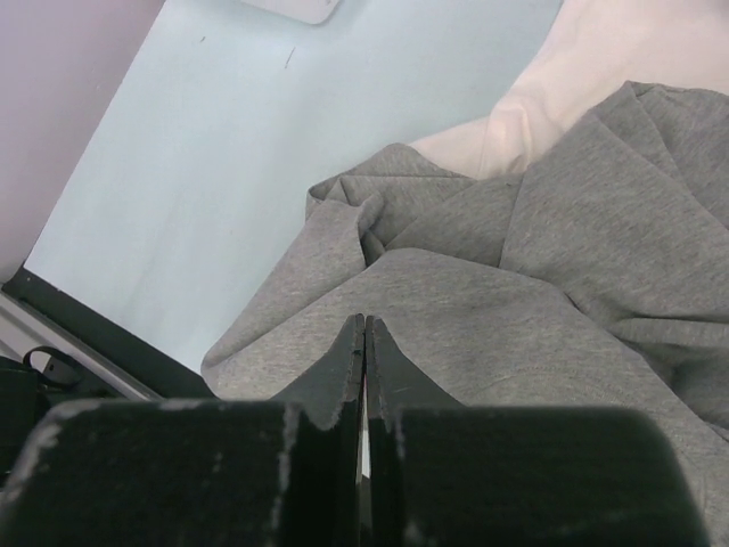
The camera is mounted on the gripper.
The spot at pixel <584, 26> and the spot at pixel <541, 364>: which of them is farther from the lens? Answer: The spot at pixel <584, 26>.
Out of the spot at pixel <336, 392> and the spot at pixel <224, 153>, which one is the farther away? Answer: The spot at pixel <224, 153>.
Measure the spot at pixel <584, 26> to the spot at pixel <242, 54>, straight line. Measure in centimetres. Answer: 33.8 cm.
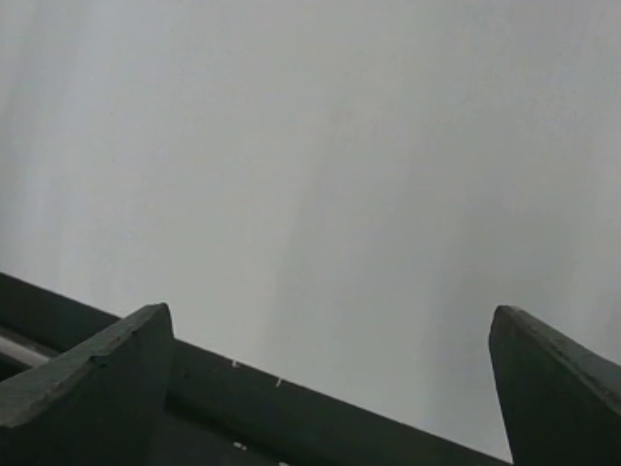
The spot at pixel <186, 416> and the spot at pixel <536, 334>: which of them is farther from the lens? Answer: The spot at pixel <186, 416>.
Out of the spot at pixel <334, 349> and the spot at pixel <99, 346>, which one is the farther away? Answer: The spot at pixel <334, 349>.
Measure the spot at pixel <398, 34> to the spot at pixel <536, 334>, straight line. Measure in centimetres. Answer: 27.5 cm.
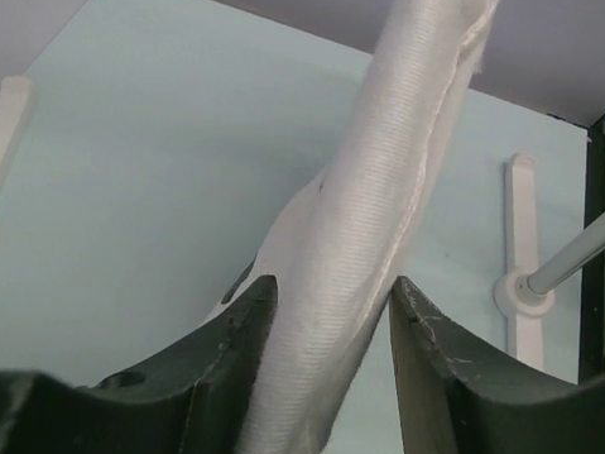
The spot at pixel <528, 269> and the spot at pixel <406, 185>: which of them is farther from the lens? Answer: The spot at pixel <528, 269>.
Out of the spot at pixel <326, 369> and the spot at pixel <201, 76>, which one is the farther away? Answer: The spot at pixel <201, 76>.
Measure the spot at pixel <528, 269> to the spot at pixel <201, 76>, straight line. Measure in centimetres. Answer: 45.5 cm.
